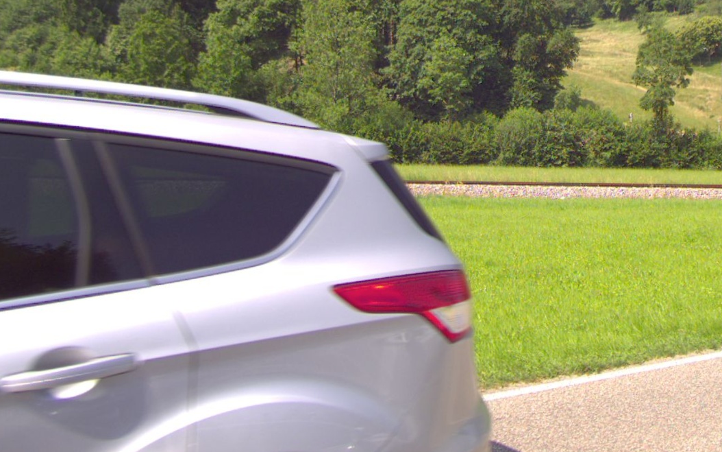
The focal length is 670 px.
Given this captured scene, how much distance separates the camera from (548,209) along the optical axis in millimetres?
2197

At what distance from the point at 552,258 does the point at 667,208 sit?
23.6m

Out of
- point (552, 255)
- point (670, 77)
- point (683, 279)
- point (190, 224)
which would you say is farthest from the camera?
point (670, 77)

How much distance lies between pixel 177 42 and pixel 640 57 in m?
46.2

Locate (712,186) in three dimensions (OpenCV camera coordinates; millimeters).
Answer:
(18701, -1903, 33581)

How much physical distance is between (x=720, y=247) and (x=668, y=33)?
60.6 m

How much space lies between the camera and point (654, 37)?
6567 centimetres

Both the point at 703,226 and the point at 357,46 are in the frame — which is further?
the point at 357,46

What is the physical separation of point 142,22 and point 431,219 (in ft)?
228

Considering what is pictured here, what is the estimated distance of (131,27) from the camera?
6581cm

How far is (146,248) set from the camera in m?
2.46

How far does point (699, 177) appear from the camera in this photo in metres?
40.4

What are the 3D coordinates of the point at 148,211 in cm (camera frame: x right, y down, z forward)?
(-49, -4, 169)

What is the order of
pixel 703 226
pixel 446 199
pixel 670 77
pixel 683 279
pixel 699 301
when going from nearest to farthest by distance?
pixel 446 199, pixel 699 301, pixel 683 279, pixel 703 226, pixel 670 77

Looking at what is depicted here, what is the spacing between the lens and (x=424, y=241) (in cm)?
196

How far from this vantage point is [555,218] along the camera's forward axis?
2118 mm

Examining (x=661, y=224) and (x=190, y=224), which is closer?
(x=190, y=224)

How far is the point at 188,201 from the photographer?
1748 millimetres

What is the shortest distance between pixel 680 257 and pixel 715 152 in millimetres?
60779

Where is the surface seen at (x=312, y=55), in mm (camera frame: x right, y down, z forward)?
(-4625, -16014, 66740)

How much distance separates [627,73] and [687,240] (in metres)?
57.5

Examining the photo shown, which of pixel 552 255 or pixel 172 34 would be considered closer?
pixel 552 255

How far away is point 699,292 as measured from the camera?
8939 mm
